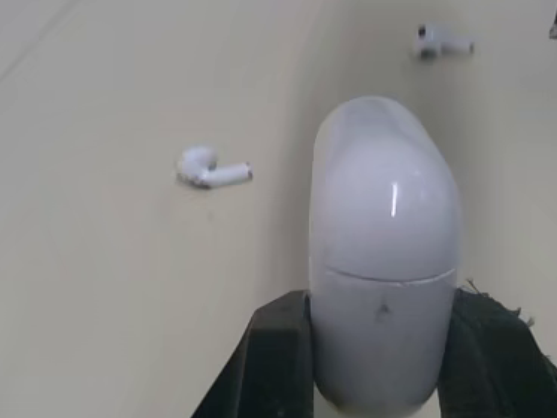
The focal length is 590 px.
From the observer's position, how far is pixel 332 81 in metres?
0.280

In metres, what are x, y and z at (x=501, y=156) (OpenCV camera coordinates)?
(0.088, -0.021, 0.226)

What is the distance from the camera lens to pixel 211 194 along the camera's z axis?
0.236m

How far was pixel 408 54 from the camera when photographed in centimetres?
28.7

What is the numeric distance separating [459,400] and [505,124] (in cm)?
19.1

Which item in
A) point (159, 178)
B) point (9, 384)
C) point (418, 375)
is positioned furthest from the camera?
point (159, 178)

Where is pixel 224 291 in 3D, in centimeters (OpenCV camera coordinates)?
(-1.8, 2.8, 20.0)

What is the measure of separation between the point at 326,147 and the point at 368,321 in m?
0.027

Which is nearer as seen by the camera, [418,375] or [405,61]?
[418,375]

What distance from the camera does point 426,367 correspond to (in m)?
0.077

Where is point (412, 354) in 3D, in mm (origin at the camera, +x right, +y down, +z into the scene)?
(18, 19, 76)

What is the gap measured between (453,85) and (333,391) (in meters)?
0.212

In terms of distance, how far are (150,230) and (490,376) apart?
6.97 inches

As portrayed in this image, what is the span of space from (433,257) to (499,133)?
0.181m

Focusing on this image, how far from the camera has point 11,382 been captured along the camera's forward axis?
184 millimetres

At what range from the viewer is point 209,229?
22.3cm

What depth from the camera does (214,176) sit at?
0.237 m

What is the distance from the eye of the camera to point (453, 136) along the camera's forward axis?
0.787 ft

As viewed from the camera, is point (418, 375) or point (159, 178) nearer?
point (418, 375)

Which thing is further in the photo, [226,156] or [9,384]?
[226,156]

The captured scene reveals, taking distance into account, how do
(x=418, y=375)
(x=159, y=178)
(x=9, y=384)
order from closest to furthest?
(x=418, y=375), (x=9, y=384), (x=159, y=178)

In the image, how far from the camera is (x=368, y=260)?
0.238ft
